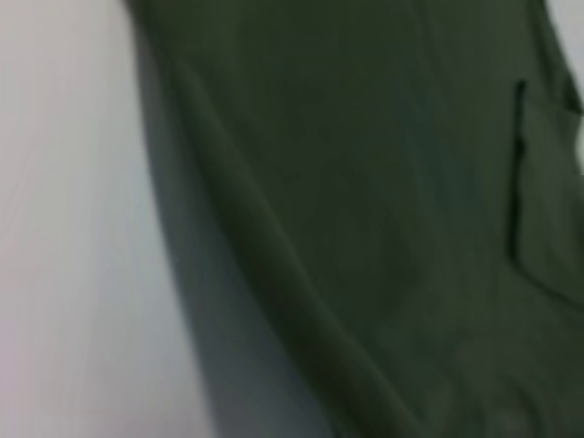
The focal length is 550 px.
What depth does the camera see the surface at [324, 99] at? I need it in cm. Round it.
About 30 centimeters.
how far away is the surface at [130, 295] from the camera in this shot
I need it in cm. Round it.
About 19 centimeters.
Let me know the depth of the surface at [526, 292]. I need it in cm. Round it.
About 43 centimeters.
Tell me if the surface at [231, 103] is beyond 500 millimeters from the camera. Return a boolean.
False
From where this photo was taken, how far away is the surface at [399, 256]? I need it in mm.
About 315 millimeters.
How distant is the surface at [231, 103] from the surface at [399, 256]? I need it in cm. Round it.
About 13 centimeters.
